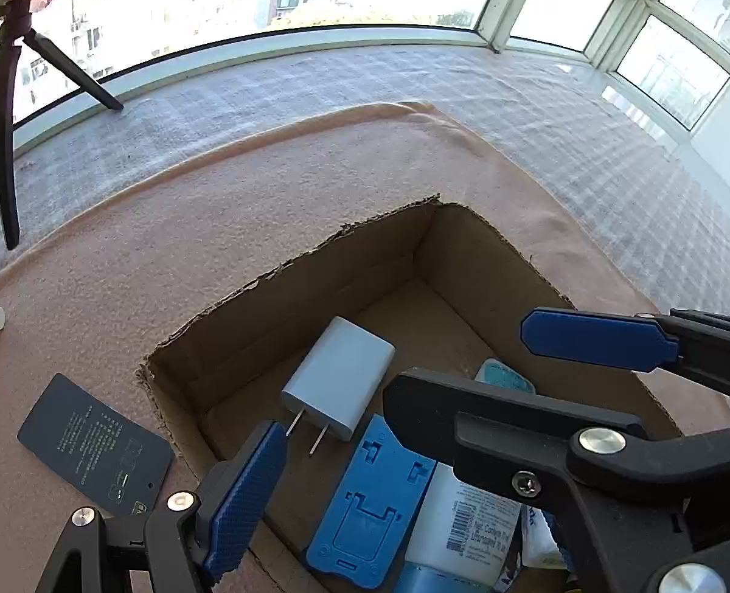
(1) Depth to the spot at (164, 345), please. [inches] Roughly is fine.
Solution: 5
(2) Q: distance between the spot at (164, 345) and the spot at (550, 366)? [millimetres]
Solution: 186
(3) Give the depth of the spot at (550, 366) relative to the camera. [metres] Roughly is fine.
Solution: 0.18
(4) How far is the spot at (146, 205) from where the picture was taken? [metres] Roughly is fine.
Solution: 0.23
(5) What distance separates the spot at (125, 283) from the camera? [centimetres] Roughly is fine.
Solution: 20
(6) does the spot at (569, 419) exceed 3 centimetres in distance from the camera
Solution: yes
